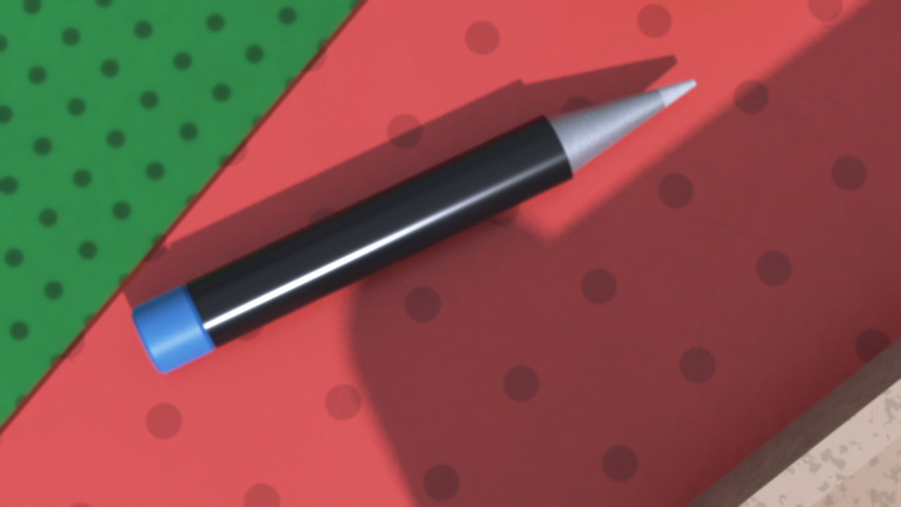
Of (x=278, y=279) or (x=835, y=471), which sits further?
(x=278, y=279)

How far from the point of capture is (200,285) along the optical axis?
0.420 m

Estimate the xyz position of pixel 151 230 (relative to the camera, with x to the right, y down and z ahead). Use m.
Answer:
(-0.186, -0.014, 1.137)

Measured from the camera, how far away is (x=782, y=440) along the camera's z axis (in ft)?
1.351

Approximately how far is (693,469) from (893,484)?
0.153 feet

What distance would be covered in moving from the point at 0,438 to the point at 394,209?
0.107 meters

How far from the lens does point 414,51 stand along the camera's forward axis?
445mm

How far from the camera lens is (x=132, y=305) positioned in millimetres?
434

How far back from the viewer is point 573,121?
0.429 metres

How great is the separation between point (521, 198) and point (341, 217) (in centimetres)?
4.2

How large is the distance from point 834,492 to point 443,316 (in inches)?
3.96

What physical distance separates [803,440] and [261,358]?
0.426 feet

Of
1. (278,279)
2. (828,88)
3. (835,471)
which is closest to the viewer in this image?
(835,471)

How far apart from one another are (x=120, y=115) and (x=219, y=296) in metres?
0.751

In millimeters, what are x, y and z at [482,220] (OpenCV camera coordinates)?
(8, -8, 429)

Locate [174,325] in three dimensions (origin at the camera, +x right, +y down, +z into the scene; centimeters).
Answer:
(-6.3, 1.6, 41.7)

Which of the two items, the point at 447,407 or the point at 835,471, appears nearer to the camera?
the point at 835,471

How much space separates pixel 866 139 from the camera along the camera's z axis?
17.48 inches

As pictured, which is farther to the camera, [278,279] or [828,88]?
[828,88]

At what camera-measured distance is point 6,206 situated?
1.137 m

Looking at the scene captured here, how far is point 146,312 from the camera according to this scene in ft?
1.374

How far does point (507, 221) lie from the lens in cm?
43.9

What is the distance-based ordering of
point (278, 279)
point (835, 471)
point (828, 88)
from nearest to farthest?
1. point (835, 471)
2. point (278, 279)
3. point (828, 88)
